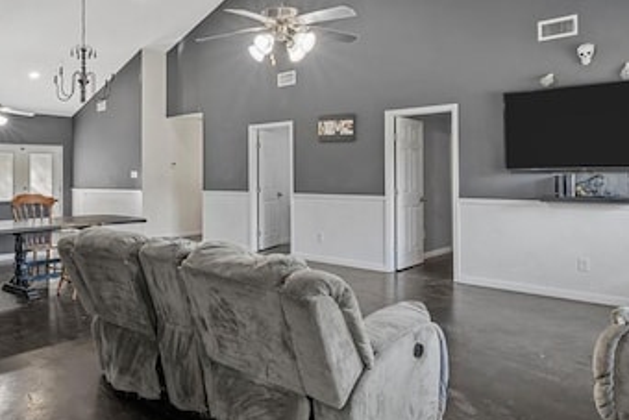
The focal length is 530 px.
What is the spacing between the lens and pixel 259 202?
26.4 ft

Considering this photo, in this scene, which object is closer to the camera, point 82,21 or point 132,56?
point 82,21

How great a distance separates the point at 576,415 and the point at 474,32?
4.15m

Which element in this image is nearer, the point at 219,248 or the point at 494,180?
the point at 219,248

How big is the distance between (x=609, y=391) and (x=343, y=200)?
4.45 metres

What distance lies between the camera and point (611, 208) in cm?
532

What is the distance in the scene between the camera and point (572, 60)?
5.42 metres

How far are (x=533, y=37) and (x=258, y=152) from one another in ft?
12.8

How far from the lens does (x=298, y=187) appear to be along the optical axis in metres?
7.44

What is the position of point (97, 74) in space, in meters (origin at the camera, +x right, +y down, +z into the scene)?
(-3.89, -2.41, 8.88)

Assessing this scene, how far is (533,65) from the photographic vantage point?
5.62 meters

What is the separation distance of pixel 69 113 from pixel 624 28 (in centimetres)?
927

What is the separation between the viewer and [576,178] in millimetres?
5480

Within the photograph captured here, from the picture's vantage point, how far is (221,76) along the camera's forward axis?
26.7 feet

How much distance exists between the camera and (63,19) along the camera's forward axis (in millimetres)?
6944

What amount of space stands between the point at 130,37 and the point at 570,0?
6105 mm

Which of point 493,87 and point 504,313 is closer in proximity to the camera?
point 504,313

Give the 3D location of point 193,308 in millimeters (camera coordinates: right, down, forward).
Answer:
(-562, 444, 2399)

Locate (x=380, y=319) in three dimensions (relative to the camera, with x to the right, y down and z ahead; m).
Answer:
(0.28, 0.49, 2.54)

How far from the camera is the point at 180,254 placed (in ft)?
7.91

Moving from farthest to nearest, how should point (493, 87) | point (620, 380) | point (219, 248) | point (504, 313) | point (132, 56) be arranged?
point (132, 56), point (493, 87), point (504, 313), point (620, 380), point (219, 248)

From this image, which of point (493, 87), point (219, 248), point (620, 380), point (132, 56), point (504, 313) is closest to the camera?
point (219, 248)

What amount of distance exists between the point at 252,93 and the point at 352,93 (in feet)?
5.58
